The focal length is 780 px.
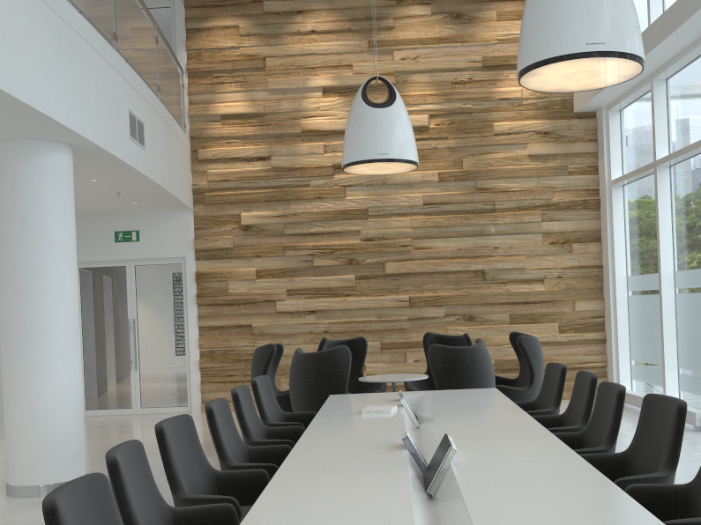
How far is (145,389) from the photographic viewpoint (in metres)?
12.2

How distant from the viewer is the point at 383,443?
4408 millimetres

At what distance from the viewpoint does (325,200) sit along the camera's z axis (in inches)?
469

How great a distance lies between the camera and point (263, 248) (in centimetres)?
1199

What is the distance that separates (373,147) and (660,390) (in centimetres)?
508

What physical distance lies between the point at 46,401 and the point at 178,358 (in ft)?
17.5

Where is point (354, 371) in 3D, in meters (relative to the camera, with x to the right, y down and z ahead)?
(0.06, 1.43, 10.24)

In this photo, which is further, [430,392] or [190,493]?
[430,392]

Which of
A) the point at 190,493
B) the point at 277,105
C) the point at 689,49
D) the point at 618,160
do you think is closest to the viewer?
the point at 190,493

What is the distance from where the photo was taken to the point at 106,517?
9.07 feet

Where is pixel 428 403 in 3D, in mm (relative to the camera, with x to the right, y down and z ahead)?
(615, 1110, 6060)

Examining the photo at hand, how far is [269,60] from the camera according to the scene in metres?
12.1

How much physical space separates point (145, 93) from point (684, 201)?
6.47 metres

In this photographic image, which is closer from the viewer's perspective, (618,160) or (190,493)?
(190,493)

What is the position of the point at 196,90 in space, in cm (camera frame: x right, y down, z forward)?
(-234, -261, 1219)

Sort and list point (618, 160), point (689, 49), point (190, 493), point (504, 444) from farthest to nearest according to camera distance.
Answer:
point (618, 160)
point (689, 49)
point (504, 444)
point (190, 493)

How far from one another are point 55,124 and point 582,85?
416cm

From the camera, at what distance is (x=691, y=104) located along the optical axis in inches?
357

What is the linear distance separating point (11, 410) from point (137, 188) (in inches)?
146

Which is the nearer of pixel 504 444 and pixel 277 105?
pixel 504 444

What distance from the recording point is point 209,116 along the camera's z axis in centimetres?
1217

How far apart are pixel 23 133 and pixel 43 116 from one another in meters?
0.65

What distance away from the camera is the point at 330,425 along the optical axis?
5.17 metres
